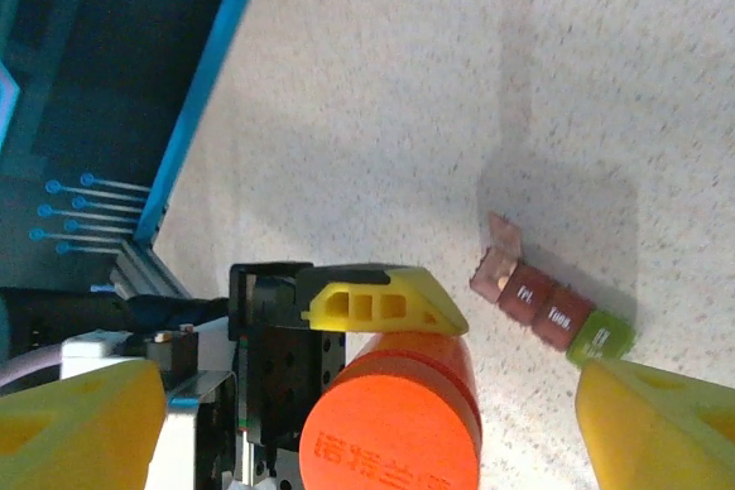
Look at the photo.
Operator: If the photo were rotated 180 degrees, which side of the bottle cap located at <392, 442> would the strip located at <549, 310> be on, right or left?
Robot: left
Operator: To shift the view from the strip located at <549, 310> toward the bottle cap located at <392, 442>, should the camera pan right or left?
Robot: left
